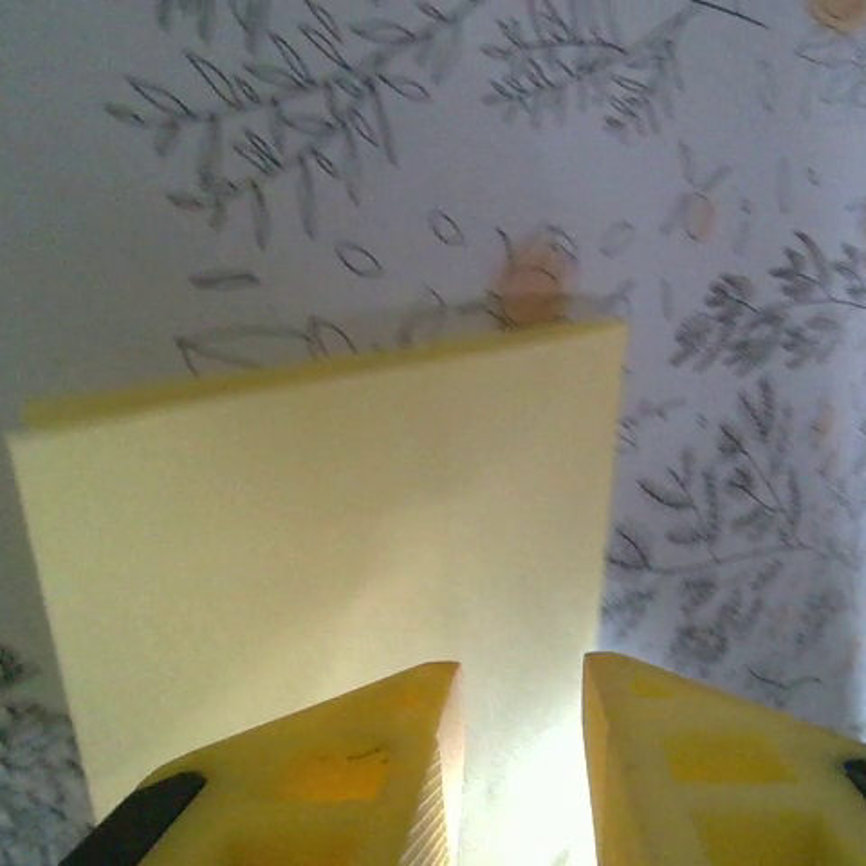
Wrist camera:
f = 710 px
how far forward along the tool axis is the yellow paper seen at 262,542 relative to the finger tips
1.0 centimeters.
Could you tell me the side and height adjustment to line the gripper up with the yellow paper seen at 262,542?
Left 3.6 centimeters; up 1.7 centimeters.
